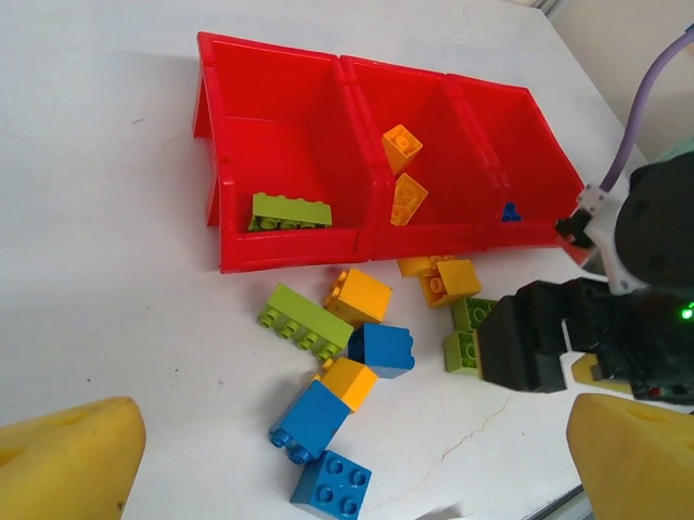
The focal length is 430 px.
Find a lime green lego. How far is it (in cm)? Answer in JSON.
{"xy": [317, 330], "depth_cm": 29.6}
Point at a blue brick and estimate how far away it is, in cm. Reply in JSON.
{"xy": [307, 427], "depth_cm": 26.4}
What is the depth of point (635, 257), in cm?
17.6
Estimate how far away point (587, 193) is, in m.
0.299
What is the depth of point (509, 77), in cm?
64.3
